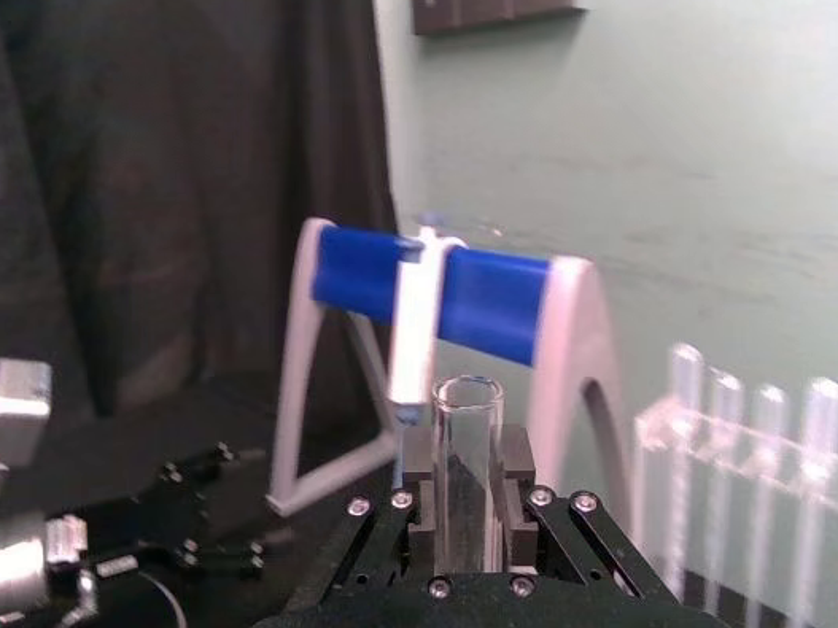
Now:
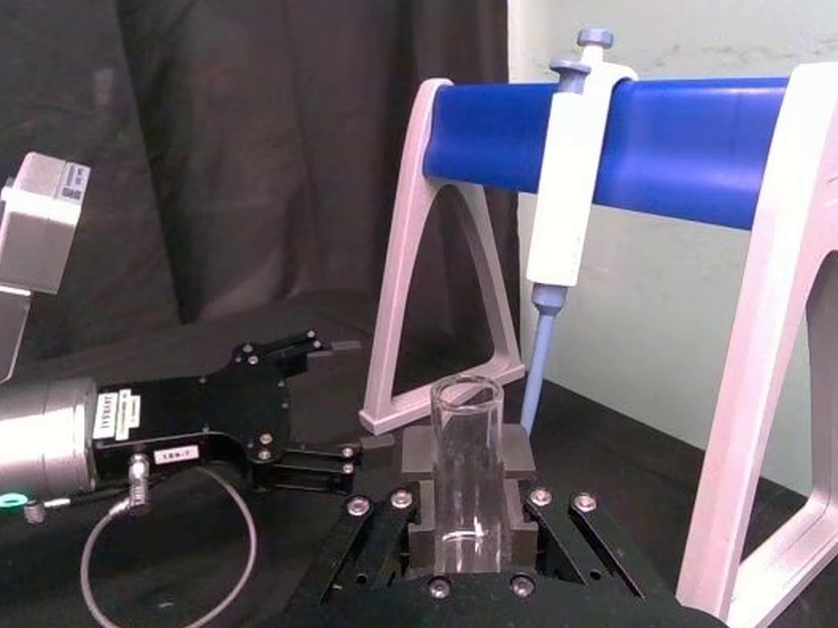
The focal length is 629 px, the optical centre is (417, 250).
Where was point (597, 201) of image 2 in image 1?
[441, 336]
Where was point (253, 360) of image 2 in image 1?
[175, 476]
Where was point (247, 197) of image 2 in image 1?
[157, 296]
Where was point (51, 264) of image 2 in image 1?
[25, 445]
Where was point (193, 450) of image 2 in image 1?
[131, 560]
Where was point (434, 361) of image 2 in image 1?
[334, 439]
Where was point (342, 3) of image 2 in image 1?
[239, 118]
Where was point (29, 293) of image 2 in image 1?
[6, 467]
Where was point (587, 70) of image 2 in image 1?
[422, 246]
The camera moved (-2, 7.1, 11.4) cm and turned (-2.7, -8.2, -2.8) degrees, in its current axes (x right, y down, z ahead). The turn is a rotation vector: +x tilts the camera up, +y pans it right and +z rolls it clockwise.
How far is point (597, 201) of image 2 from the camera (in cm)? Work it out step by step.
Same point in image 1: (441, 336)
Lens distortion: small
Without the rotation = (441, 336) rotated by (2.7, 8.2, 2.8) degrees = (528, 310)
Parallax in y = 310 − 201 = 109 px
Pixels from centre = 310 − 250 = 60 px
Depth = (focal length × move down − pixels from centre × move ahead) / parallax = (629 × 7.1 − 60 × 11.4) / 109 = (4465.9 − 684) / 109 = 3781.9 / 109 = 34.7 cm
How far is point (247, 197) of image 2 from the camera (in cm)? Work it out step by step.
Same point in image 1: (157, 296)
Lens distortion: small
Without the rotation = (157, 296) rotated by (2.7, 8.2, 2.8) degrees = (256, 255)
Parallax in y = 255 − 197 = 58 px
Pixels from centre = 255 − 250 = 5 px
Depth = (focal length × move down − pixels from centre × move ahead) / parallax = (629 × 7.1 − 5 × 11.4) / 58 = (4465.9 − 57) / 58 = 4408.9 / 58 = 76.0 cm
